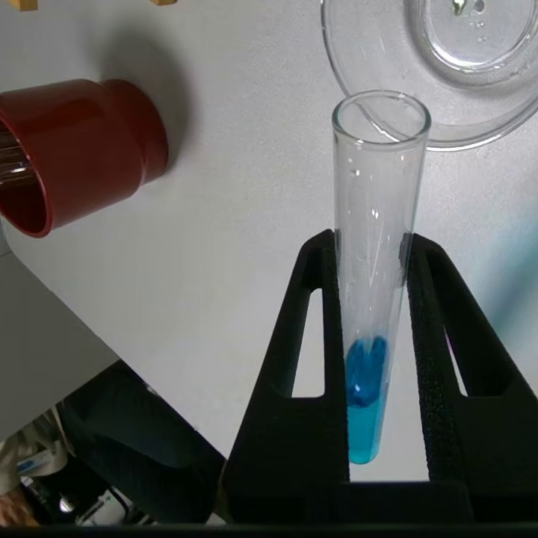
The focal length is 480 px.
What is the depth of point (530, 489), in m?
0.065
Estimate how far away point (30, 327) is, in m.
0.709
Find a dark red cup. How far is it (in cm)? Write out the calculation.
Position in the image: (84, 124)
Endpoints: (42, 86), (98, 209)
Size in the image = sqrt((98 - 42)**2 + (209 - 86)**2) = 135 px
Actual size ~ 7.5 cm
Depth = focal length * actual size / size in the image = 480 * 7.5 / 135 = 26.7 cm
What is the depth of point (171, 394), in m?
0.505
